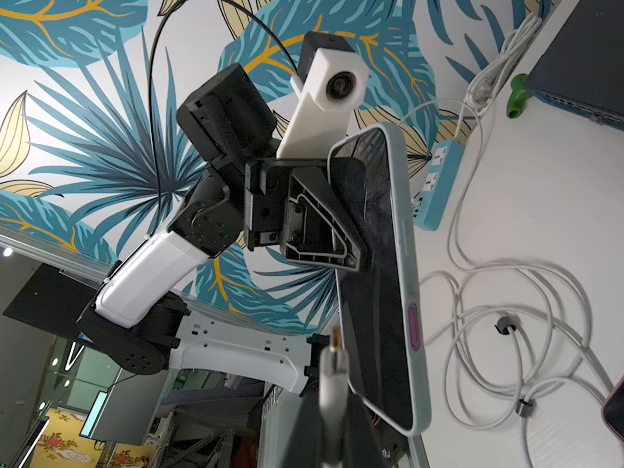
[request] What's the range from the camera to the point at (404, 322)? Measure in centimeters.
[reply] 18.8 cm
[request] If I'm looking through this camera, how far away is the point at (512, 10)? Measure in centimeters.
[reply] 60.4 cm
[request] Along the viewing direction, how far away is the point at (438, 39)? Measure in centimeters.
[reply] 62.6 cm
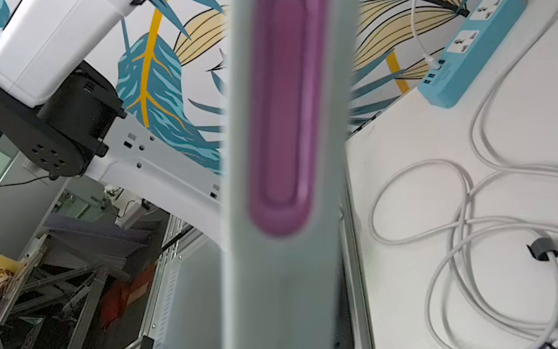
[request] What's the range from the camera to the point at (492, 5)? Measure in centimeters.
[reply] 57.1 cm
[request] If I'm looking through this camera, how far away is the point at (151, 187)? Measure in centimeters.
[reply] 41.8 cm
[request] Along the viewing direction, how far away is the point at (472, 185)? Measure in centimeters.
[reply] 48.8 cm
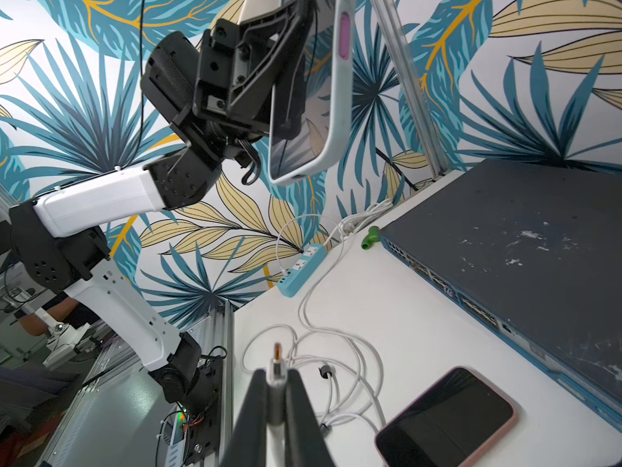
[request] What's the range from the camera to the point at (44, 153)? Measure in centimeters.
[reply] 57.0 cm
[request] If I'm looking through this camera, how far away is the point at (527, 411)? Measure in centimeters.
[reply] 33.6 cm
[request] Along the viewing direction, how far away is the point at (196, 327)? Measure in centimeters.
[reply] 78.7 cm
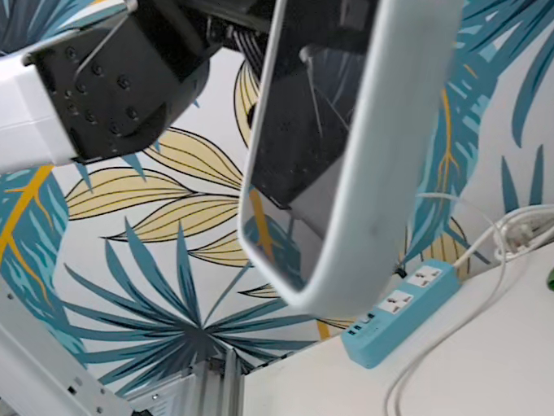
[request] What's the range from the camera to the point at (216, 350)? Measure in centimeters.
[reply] 80.9 cm
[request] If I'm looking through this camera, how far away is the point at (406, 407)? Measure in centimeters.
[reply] 55.4 cm
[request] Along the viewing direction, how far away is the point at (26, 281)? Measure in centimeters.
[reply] 76.5 cm
